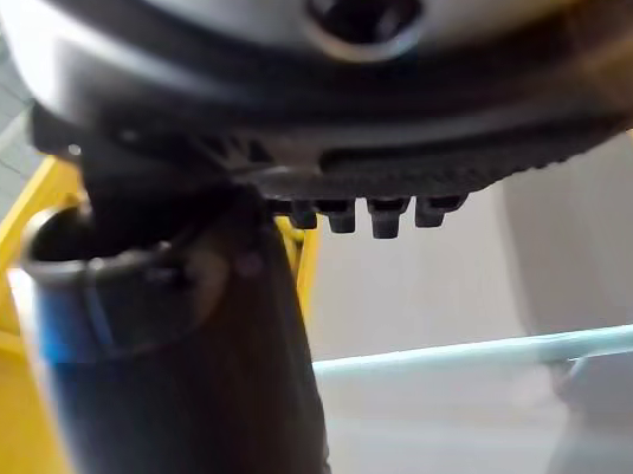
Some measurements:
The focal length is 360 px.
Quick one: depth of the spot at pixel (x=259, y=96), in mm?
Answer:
52 millimetres, roughly.
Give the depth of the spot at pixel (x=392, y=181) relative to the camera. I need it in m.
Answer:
The spot at pixel (x=392, y=181) sits about 0.067 metres away.
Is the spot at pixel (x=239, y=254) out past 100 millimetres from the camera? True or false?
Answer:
false
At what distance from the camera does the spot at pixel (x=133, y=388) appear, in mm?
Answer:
It's 48 millimetres away.
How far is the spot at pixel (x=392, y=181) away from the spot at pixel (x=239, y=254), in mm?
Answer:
32 millimetres
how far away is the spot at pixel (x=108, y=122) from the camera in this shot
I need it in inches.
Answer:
The spot at pixel (x=108, y=122) sits about 1.9 inches away.
